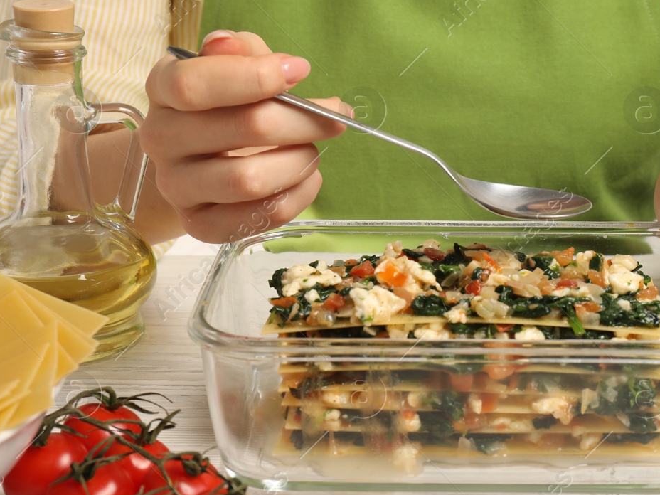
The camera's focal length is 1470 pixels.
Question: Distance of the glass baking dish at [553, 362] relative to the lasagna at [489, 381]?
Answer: Around 2.5 centimetres, point to point.

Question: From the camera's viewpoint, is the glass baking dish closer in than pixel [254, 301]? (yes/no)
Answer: yes

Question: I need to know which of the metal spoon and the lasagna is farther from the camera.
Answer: I'd go with the metal spoon.

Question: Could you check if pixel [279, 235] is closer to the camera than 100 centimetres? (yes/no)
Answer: yes

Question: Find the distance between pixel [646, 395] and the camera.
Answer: About 54.3 centimetres from the camera.

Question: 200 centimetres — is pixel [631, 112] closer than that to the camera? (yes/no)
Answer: yes

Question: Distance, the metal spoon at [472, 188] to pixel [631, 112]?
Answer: Approximately 23.8 centimetres.

